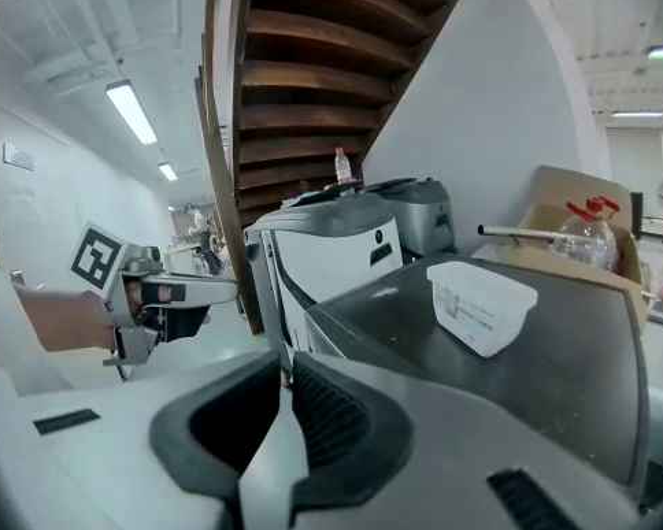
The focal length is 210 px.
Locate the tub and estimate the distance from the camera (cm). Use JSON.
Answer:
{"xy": [477, 306], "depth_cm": 26.4}

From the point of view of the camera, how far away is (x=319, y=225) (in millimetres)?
672

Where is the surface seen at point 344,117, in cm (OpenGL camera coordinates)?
(13.9, 112.5, -138.8)

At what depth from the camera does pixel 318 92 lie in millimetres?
1070

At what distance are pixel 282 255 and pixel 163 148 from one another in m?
3.632

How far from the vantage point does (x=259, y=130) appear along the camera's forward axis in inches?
44.51

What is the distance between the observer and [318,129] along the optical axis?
1378 millimetres

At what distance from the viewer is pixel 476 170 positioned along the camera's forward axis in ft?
3.908

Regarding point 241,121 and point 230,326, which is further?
point 230,326

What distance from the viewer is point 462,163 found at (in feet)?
4.063

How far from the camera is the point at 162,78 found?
108.6cm

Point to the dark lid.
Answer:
[536,373]

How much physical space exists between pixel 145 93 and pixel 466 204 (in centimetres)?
305.2

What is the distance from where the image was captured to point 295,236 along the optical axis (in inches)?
27.80

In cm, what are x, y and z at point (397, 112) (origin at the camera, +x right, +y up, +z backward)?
(57.3, 118.3, -141.2)

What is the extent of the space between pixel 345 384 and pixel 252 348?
183.7 centimetres

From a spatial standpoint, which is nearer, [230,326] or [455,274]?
[455,274]

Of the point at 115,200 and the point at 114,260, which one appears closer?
the point at 114,260

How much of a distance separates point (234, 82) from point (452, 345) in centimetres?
131.4
